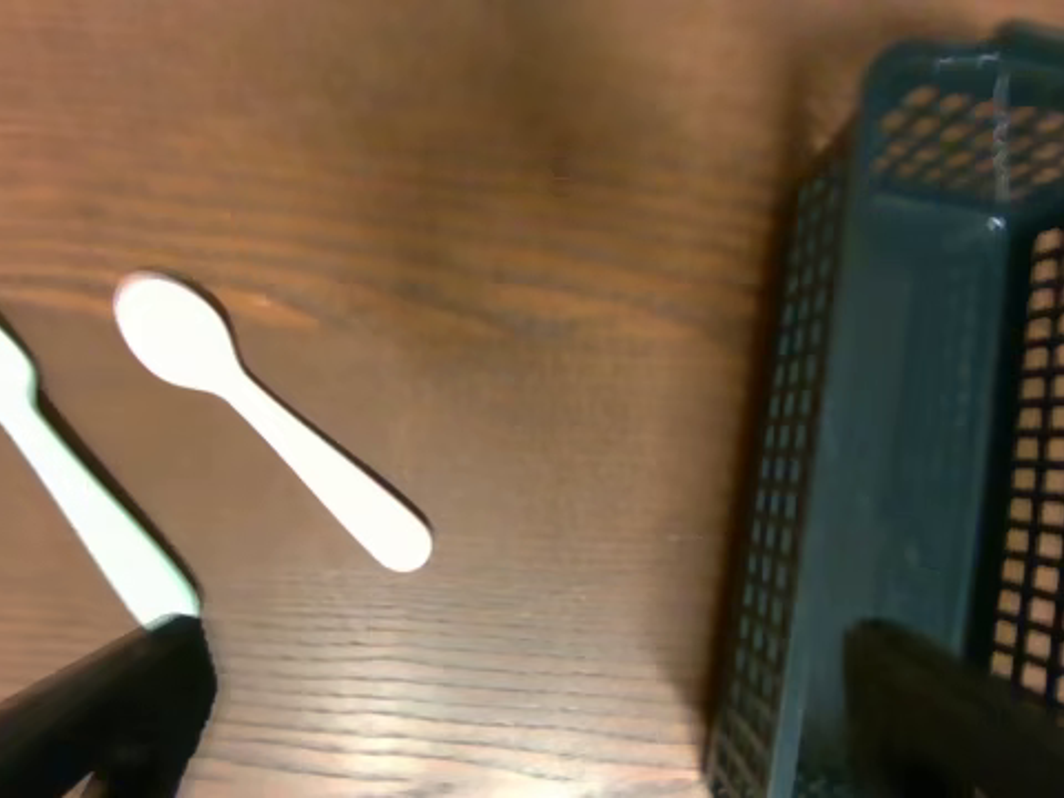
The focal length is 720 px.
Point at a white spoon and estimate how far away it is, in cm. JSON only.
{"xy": [176, 335], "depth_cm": 28.3}
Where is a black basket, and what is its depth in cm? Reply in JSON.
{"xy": [980, 479], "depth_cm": 30.2}
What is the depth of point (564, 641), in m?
0.29
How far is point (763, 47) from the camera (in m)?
0.31
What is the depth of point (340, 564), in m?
0.29
